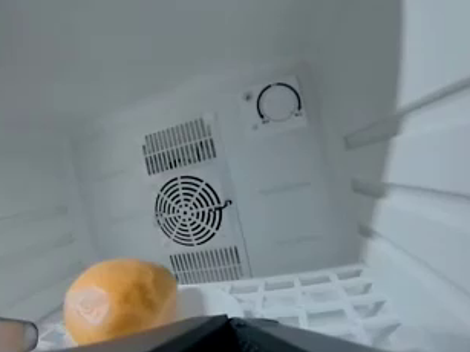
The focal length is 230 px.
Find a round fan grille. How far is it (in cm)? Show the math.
Location: (189, 207)
Endpoints: (161, 187), (214, 233)
Size in pixels = sqrt((214 - 161)^2 + (233 - 187)^2) = 70 px
True size: about 7.9 cm
Depth = focal length * true size / size in pixels = 230 * 7.9 / 70 = 26.0 cm
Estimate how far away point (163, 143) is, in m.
0.259
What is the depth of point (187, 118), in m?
0.248
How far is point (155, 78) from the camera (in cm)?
21.9
